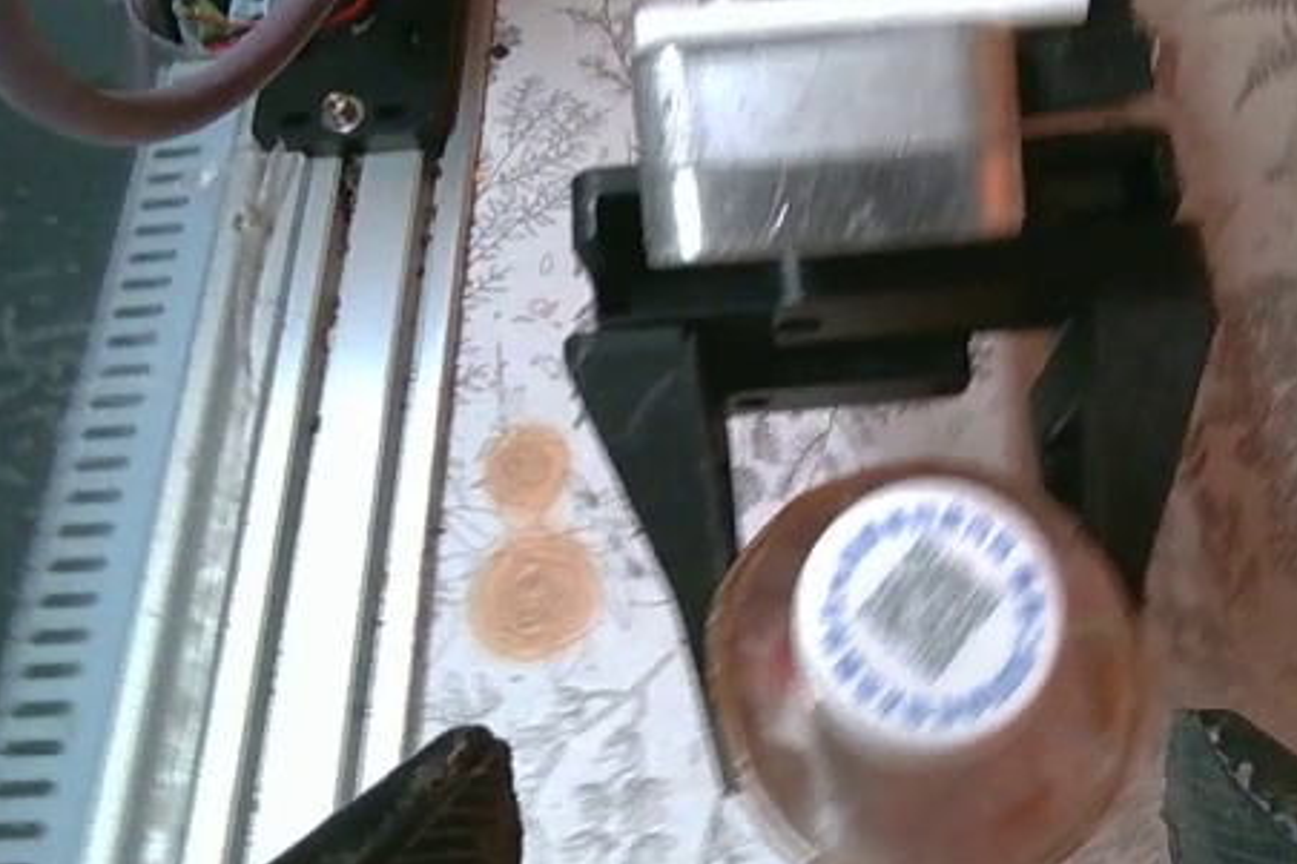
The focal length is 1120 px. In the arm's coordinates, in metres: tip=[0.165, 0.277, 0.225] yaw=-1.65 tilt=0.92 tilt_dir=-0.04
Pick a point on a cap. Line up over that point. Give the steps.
Cap: at (925, 612)
Spot straight below the gripper: (863, 827)
Error right in the image ~ 0.009 m
Error up in the image ~ 0.019 m
Image right, in the arm's axes = (cos(yaw), sin(yaw)) = (cos(-1.65), sin(-1.65)) = (-0.079, -0.997)
Image up, in the arm's axes = (-sin(yaw), cos(yaw)) = (0.997, -0.079)
Move = error right * image right + error up * image up = 0.009 * (-0.079, -0.997) + 0.019 * (0.997, -0.079) = (0.018, -0.010) m
Target = tip + move = (0.165, 0.277) + (0.018, -0.010) = (0.183, 0.267) m
Distance to move = sqrt(0.018**2 + (-0.010)**2) = 0.021 m
Lined up before moving (within 0.02 m)? 0.021 >= 0.02, so no
